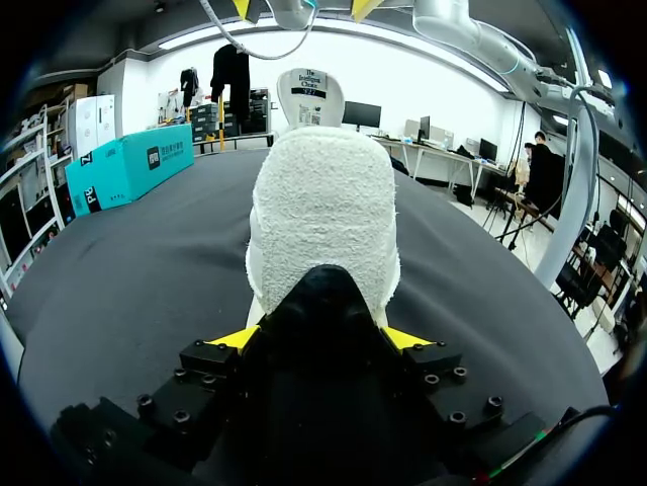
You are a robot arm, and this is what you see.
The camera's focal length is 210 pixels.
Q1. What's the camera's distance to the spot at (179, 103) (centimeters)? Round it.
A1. Maybe 220 centimeters.

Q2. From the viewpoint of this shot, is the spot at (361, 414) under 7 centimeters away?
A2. no

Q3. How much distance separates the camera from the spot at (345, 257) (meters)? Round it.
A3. Roughly 0.08 meters from the viewpoint.

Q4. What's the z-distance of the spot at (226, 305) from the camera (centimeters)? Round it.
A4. Looks like 14 centimeters.

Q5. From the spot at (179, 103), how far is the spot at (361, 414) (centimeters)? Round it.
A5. Straight line: 388 centimeters.

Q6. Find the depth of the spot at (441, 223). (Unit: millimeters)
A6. Close to 286 millimeters.

